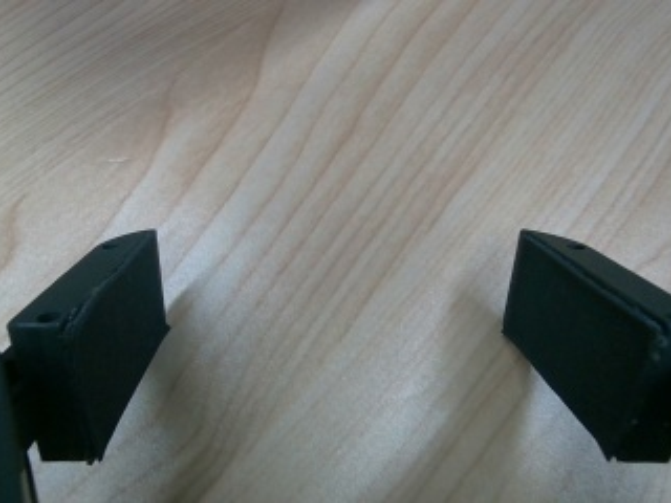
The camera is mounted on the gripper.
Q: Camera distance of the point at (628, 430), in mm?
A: Roughly 67 mm.
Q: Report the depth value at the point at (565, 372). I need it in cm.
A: Roughly 8.0 cm.
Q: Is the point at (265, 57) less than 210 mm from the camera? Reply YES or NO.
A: YES.
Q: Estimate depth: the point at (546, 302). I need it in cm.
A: Roughly 8.4 cm.
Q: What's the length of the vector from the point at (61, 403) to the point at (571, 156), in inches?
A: Roughly 5.2 in.
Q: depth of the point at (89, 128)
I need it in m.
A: Roughly 0.123 m.
